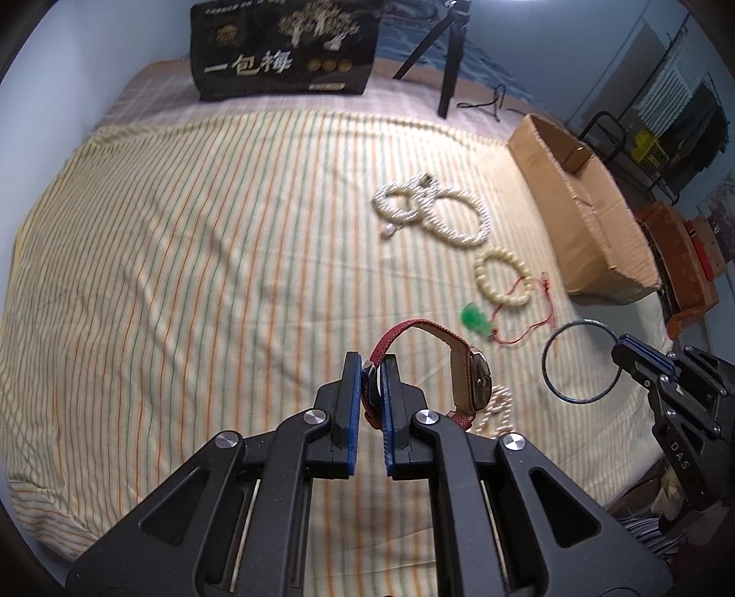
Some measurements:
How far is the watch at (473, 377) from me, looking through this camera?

It's 0.117 m away.

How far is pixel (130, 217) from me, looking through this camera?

It's 0.175 m away.

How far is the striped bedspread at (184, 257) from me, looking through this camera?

It's 0.176 m away.

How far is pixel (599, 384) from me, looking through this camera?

It's 0.205 m away.

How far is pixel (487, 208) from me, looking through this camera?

It's 0.264 m away.

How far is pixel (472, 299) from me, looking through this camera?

It's 0.213 m away.

